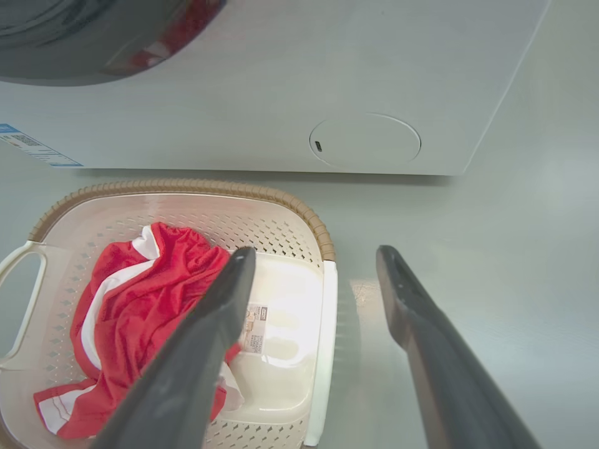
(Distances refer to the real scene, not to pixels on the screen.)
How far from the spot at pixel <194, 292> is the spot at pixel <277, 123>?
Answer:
~178 mm.
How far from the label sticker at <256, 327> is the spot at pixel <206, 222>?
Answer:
~122 mm.
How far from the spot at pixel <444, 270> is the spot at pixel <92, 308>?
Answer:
~345 mm.
